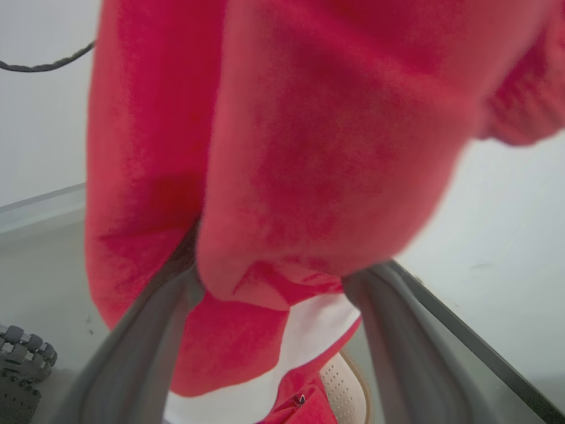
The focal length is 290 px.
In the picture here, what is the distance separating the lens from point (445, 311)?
2.124 ft

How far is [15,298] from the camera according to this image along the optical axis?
648 mm

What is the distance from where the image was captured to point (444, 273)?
631 mm

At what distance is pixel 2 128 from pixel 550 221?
1.10 m

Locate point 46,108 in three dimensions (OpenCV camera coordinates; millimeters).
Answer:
(-572, -254, 654)

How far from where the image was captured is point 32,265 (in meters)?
0.74

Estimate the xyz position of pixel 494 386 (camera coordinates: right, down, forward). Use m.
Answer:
(0.401, 0.330, 0.571)

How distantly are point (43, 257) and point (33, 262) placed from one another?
33mm

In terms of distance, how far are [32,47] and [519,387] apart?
1.20 m

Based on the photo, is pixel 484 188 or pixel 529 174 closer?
pixel 529 174

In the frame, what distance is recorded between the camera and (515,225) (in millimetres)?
499

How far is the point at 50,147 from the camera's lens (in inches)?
27.54

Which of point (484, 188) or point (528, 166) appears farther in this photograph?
point (484, 188)

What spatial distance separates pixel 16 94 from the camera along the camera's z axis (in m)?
0.61

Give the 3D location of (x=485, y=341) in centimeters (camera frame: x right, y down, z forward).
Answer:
(39.2, 25.1, 58.7)

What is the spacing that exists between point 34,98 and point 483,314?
42.21 inches

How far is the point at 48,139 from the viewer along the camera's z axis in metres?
0.69

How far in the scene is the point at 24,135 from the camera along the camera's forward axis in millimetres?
657

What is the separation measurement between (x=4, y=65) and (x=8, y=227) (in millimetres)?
517

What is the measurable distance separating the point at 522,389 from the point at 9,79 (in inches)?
47.79
